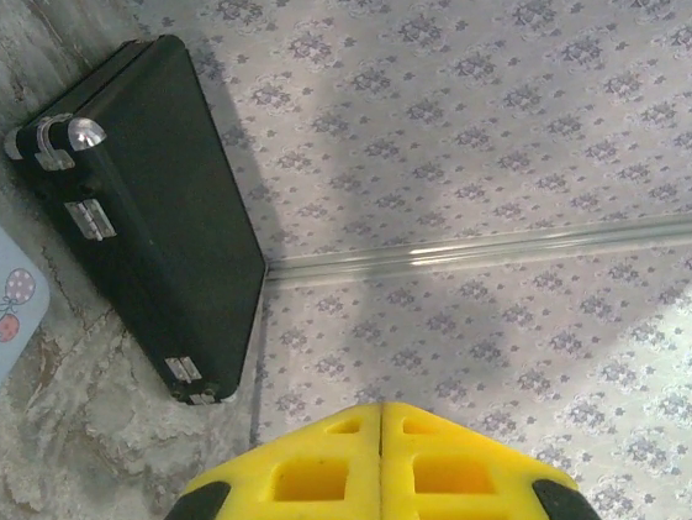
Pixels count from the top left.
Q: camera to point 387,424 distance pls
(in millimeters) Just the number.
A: 80
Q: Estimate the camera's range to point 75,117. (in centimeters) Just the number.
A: 31.0
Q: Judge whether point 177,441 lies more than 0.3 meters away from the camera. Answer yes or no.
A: Yes
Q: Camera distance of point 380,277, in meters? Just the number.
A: 0.905
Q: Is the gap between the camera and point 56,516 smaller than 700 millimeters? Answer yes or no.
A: Yes
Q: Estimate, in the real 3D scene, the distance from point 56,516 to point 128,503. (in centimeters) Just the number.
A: 8.3
